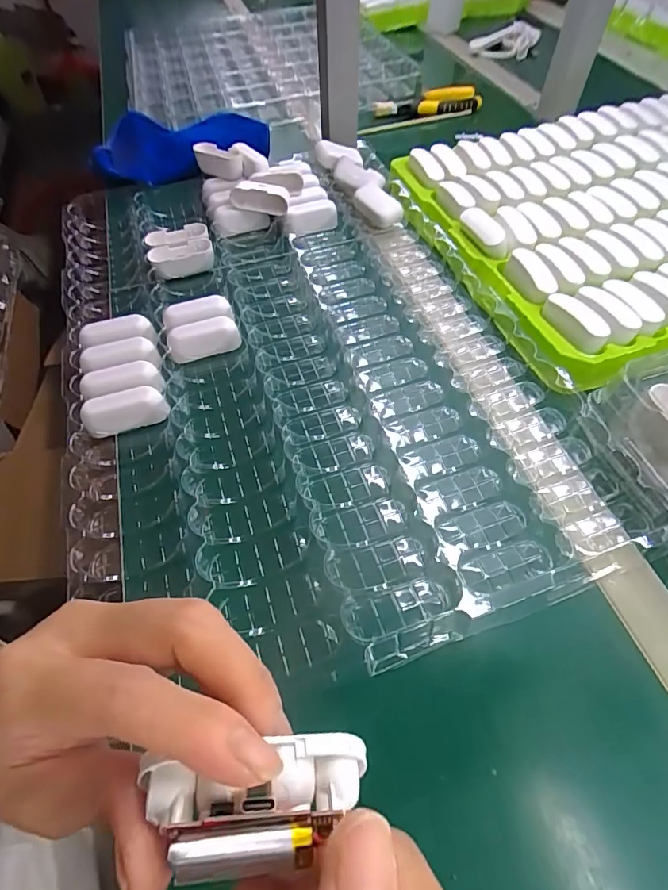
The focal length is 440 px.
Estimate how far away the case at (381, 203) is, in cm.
51.8
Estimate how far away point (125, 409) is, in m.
0.348
